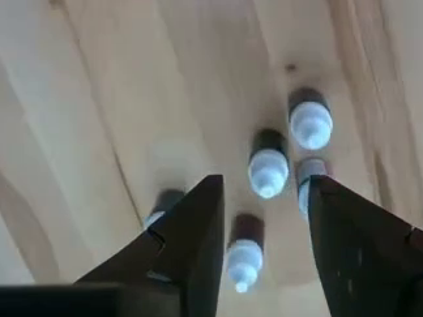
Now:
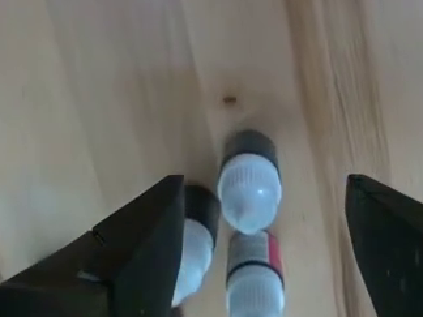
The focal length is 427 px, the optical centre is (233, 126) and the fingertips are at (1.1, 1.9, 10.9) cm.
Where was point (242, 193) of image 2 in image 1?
[308, 124]
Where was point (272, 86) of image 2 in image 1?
[320, 56]
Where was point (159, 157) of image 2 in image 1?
[244, 111]
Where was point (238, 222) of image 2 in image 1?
[307, 142]
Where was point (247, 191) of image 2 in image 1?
[309, 124]
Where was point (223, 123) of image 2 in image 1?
[288, 83]
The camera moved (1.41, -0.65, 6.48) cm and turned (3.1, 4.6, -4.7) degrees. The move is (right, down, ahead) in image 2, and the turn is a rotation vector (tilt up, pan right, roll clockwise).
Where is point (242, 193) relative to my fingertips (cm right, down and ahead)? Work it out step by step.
Match in image 1: (308, 124)
Lens distortion: small
With the camera's turn undone = (308, 124) rotated by (-3.1, -4.6, 4.7) degrees = (272, 152)
Shift in y = 152 - 193 = -41 px
Pixels from centre = 152 - 126 = 26 px
Depth = (focal length × move down - pixels from centre × move ahead) / shift = (427 × (-0.65) - 26 × 6.48) / (-41) = (-277.55 - 168.48) / (-41) = -446.03 / (-41) = 10.9 cm
Right of the camera = (x - centre x) × depth / focal length = (242 - 233) × 10.9 / 427 = 0.2 cm
Down from the camera = (y - centre y) × depth / focal length = (193 - 126) × 10.9 / 427 = 1.7 cm
Offset = (right, down, depth) - fingertips = (0.2, 1.7, 10.9) - (1.1, 1.9, 10.9) = (-0.9, -0.2, 0.0) cm
Is that point where the fingertips would close? yes
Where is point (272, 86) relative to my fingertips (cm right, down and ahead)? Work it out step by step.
Match in image 1: (320, 56)
Lens distortion: small
With the camera's turn undone = (320, 56) rotated by (-3.1, -4.6, 4.7) degrees = (289, 86)
Shift in x = 289 - 272 = 17 px
Pixels from centre = 289 - 233 = 56 px
Depth = (focal length × move right - pixels from centre × move ahead) / shift = (427 × 1.41 - 56 × 6.48) / 17 = (602.07 - 362.88) / 17 = 239.19 / 17 = 14.1 cm
Right of the camera = (x - centre x) × depth / focal length = (272 - 233) × 14.1 / 427 = 1.3 cm
Down from the camera = (y - centre y) × depth / focal length = (86 - 126) × 14.1 / 427 = -1.3 cm
Offset = (right, down, depth) - fingertips = (1.3, -1.3, 14.1) - (1.1, 1.9, 10.9) = (0.2, -3.2, 3.2) cm
Is that point where the fingertips would close? no
